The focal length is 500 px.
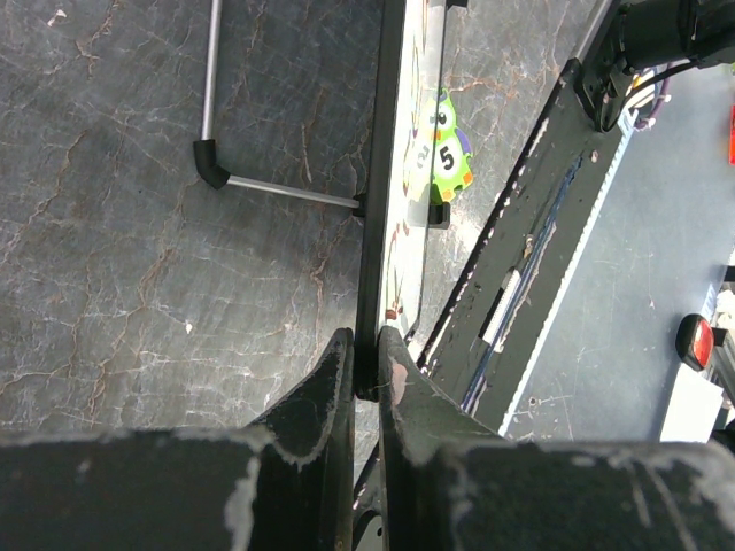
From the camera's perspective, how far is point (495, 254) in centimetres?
41.1

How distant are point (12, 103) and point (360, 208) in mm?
184

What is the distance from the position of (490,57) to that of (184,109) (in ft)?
0.824

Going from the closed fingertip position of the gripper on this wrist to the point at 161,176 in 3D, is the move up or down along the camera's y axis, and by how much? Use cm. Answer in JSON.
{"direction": "up", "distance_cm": 6.8}

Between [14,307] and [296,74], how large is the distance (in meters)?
0.186

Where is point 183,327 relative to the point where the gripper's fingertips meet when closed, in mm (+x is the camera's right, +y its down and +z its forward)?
(-95, 8, 108)

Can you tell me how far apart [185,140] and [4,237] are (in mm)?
91

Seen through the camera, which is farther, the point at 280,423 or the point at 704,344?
the point at 704,344

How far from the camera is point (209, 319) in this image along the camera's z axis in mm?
266

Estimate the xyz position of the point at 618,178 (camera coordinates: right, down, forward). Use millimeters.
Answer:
(270, -104, 530)

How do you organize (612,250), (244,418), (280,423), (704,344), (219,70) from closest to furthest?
1. (280,423)
2. (219,70)
3. (244,418)
4. (612,250)
5. (704,344)

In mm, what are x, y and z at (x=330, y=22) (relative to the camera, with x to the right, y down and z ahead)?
(-22, -151, 296)

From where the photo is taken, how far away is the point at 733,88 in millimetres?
732

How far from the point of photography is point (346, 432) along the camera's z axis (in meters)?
0.076

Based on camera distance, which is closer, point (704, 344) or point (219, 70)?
point (219, 70)

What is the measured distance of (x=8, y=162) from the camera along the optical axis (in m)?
0.207

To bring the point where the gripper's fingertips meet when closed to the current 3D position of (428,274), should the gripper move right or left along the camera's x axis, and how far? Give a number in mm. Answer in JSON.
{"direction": "right", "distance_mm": 45}

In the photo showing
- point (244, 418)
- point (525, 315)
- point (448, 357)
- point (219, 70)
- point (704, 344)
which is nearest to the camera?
point (219, 70)

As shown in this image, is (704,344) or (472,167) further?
(704,344)

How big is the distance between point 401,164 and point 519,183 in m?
0.308

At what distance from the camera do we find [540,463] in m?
0.033

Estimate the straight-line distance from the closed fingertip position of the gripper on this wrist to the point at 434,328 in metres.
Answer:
0.232

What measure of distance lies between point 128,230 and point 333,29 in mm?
169

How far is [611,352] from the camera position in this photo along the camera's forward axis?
550mm

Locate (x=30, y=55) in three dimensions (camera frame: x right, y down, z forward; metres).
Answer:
(-0.142, -0.093, 0.209)

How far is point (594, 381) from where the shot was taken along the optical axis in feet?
1.736

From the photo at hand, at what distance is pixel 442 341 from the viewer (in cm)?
38.0
